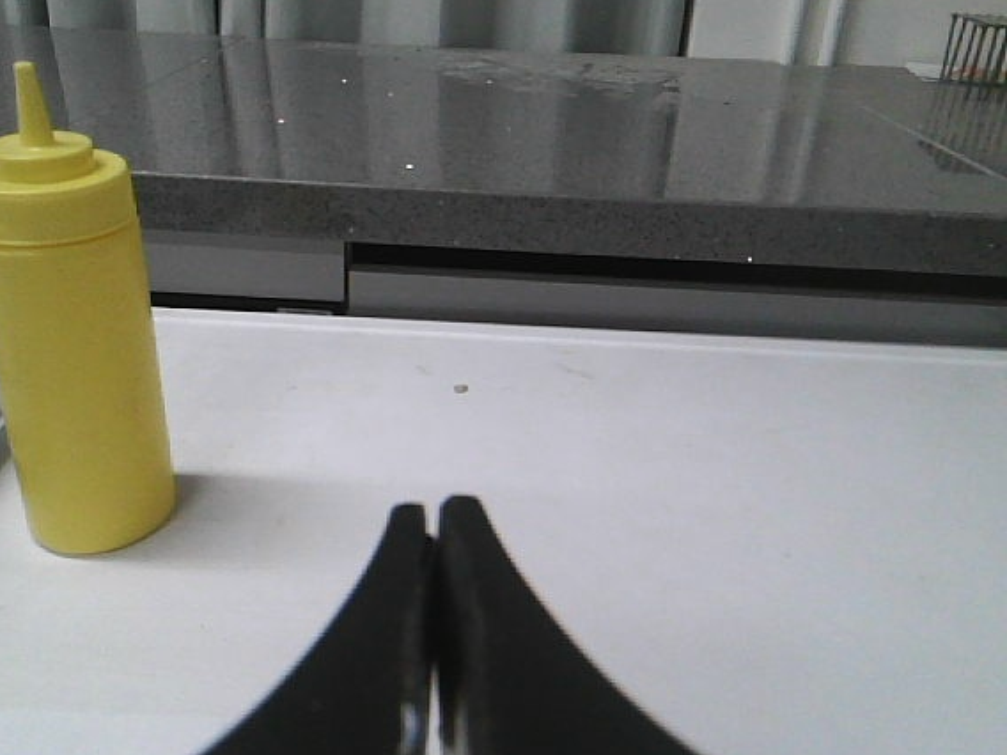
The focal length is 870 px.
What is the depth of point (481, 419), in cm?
48.8
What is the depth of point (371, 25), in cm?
115.6
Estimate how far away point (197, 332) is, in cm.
57.5
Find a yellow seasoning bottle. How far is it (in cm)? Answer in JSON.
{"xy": [46, 206], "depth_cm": 30.6}
